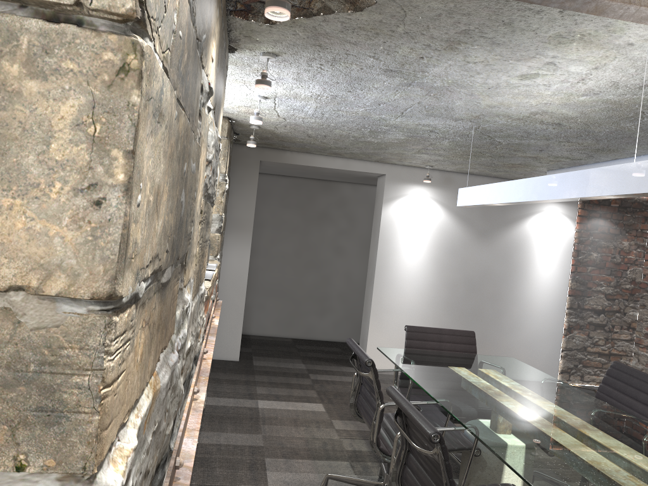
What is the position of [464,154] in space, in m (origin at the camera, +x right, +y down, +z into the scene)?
(1.18, -0.74, 4.71)

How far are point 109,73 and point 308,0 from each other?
5.22ft

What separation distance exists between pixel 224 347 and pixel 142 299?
4987 mm

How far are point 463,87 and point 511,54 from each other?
1.71 ft

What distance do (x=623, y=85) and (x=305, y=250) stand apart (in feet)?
16.2

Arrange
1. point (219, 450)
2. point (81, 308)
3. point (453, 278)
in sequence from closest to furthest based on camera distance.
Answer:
point (81, 308)
point (219, 450)
point (453, 278)

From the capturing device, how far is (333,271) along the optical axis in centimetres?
711

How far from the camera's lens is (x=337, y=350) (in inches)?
260

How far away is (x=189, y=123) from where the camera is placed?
3.40 ft

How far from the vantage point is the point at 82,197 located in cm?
55

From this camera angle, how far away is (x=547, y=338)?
6.12 metres

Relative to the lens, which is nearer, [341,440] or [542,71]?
[542,71]

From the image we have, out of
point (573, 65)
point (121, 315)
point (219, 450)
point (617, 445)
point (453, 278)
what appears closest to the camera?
point (121, 315)

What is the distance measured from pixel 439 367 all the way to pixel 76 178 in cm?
278

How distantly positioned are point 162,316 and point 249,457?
2588 millimetres

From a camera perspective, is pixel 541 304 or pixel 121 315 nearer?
pixel 121 315

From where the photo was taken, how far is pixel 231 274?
5568 millimetres

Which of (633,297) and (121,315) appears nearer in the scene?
(121,315)

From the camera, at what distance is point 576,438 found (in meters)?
2.11

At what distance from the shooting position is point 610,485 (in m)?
1.70

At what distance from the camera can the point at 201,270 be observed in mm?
2129

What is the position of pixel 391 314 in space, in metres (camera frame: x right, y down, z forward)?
(0.70, 0.75, 5.84)

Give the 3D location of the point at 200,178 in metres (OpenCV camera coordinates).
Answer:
(-0.35, -0.18, 1.58)
